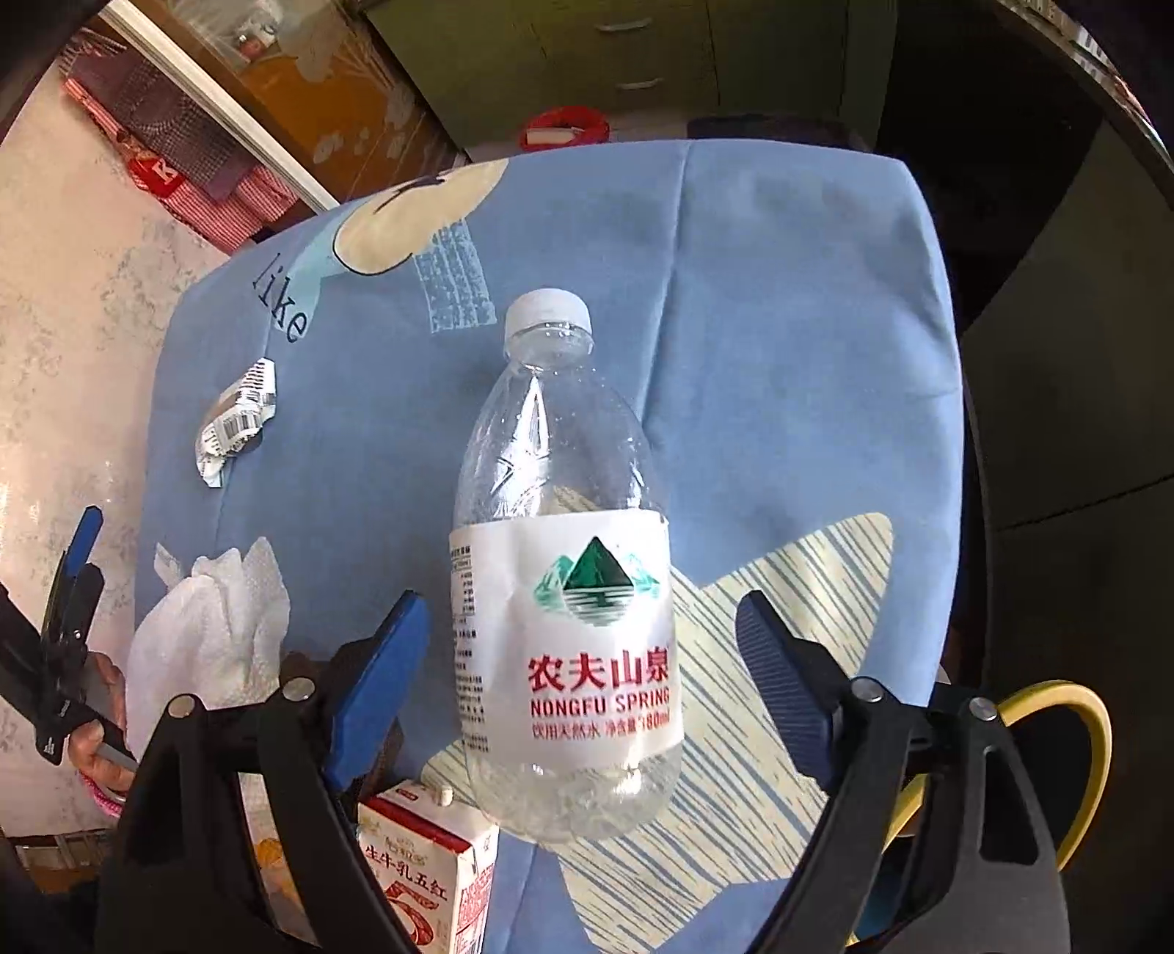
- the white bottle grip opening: 56 mm
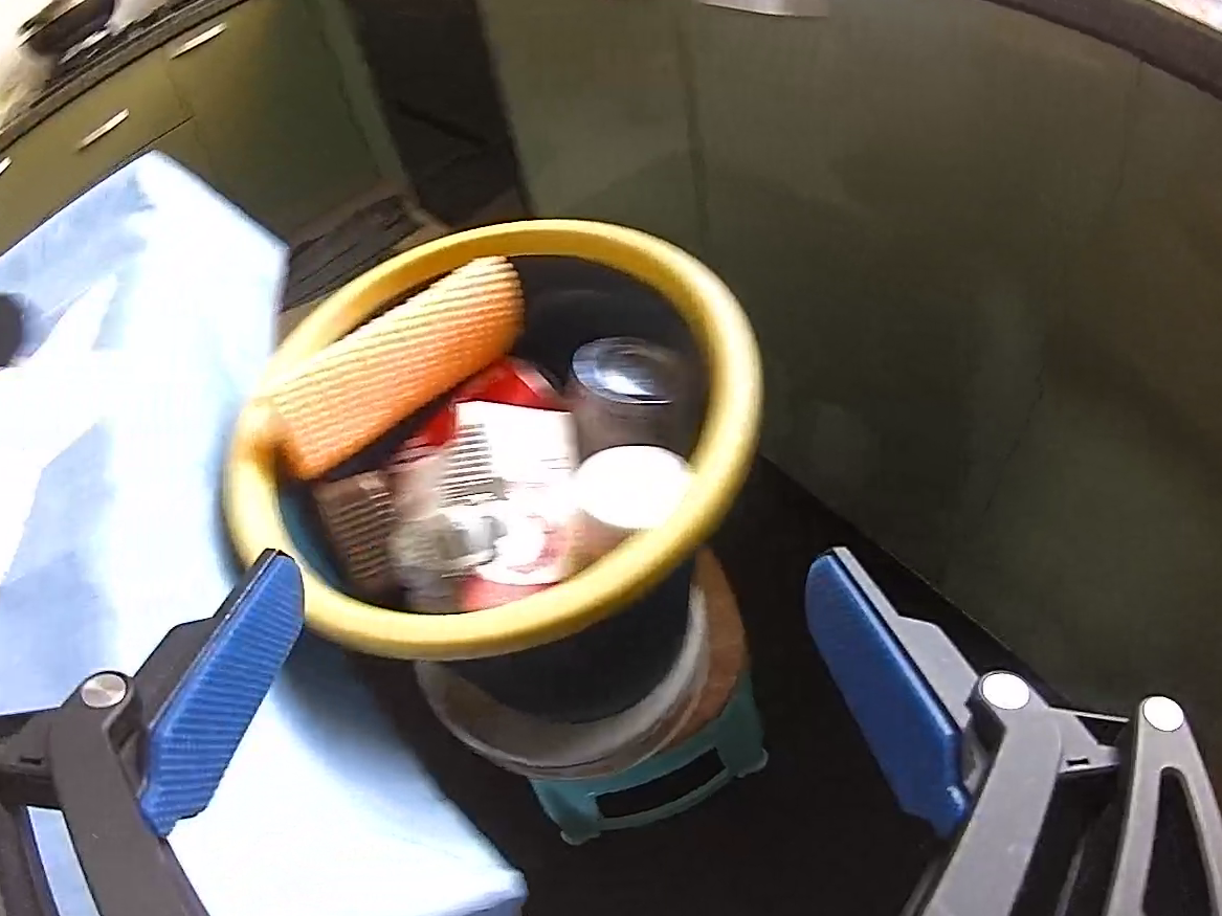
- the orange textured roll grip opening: 50 mm
